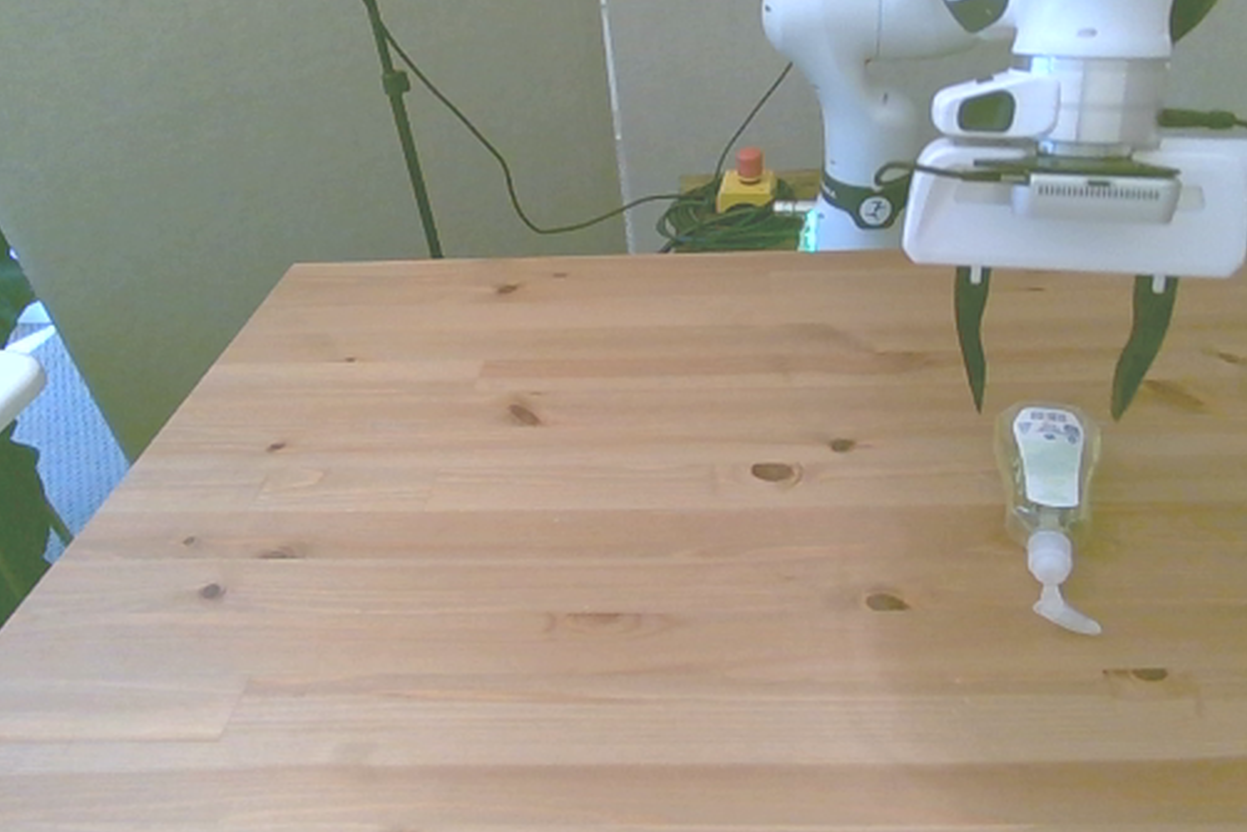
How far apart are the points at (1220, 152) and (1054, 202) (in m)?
0.093
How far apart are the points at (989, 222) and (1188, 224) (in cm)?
11.2
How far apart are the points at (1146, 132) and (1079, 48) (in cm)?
6.3
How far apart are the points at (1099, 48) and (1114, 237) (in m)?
0.114
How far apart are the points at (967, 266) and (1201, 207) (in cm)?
13.5
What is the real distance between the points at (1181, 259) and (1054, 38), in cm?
15.3
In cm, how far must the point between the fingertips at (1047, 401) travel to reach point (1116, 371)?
4.6
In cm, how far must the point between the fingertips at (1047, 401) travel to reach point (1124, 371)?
5.1
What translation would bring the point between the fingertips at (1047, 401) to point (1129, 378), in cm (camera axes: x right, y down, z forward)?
4.3, -1.6, -2.4
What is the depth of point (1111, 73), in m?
0.526
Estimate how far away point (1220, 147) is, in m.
0.554
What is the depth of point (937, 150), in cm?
57.1
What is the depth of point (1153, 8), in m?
0.524
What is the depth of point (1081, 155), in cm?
55.4
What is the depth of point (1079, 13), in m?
0.525
